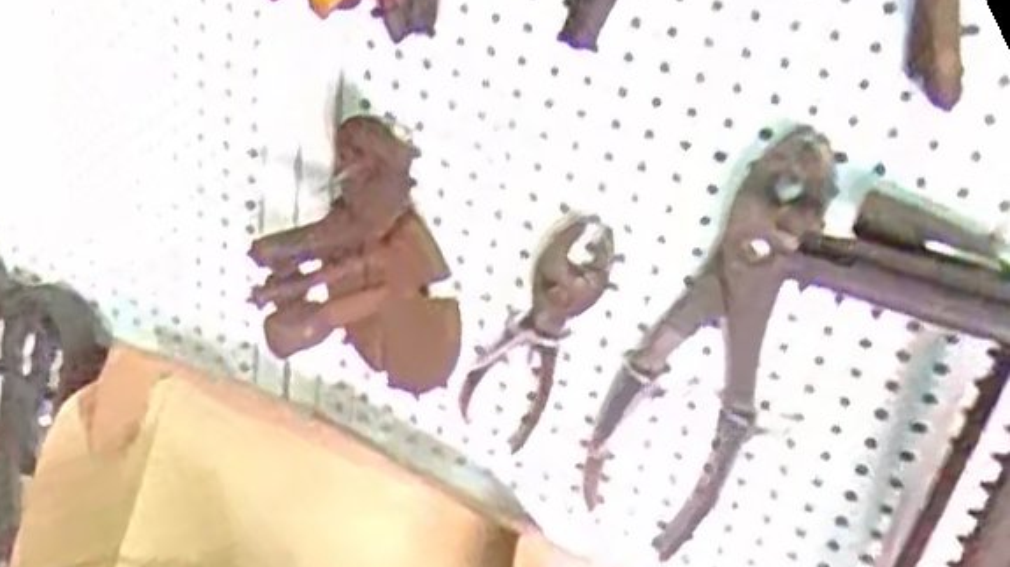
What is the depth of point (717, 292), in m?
0.593
